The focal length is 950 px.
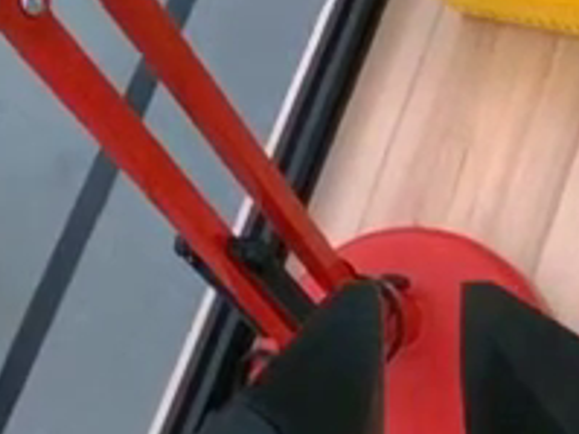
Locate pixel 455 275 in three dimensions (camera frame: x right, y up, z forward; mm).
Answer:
(73, -25, 412)

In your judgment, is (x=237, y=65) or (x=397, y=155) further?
(x=237, y=65)

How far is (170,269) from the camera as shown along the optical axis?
165.2cm

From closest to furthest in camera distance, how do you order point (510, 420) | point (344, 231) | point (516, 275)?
point (510, 420) < point (516, 275) < point (344, 231)

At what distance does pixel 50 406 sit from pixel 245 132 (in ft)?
4.81

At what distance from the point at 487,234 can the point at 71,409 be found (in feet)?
4.38

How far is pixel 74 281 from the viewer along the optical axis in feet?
5.77

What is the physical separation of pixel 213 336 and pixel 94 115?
0.808 feet

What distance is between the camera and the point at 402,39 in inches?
19.91

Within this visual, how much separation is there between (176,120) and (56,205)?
0.29m

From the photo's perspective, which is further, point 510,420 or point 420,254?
point 420,254

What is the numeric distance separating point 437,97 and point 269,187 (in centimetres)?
18.7

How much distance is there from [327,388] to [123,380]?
1582mm

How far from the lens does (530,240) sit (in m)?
0.43

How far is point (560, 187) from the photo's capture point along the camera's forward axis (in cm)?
43.0

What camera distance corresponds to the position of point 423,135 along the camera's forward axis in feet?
1.57

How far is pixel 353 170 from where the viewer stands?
0.49 meters

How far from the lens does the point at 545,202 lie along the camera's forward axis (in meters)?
0.43

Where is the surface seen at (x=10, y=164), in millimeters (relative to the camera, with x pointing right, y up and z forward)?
(-572, 110, 1968)

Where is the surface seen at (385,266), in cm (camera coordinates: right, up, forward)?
(4.4, -2.2, 43.1)

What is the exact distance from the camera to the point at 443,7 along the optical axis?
49.9 cm

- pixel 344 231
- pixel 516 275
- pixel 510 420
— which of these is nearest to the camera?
pixel 510 420
